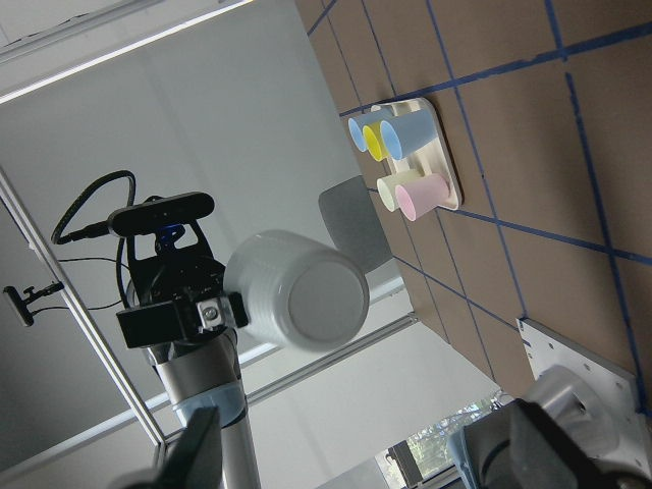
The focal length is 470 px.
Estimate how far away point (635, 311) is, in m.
0.562
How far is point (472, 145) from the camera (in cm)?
75.1
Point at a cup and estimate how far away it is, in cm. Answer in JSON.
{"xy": [420, 196], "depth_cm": 88.9}
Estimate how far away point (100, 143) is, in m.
2.179
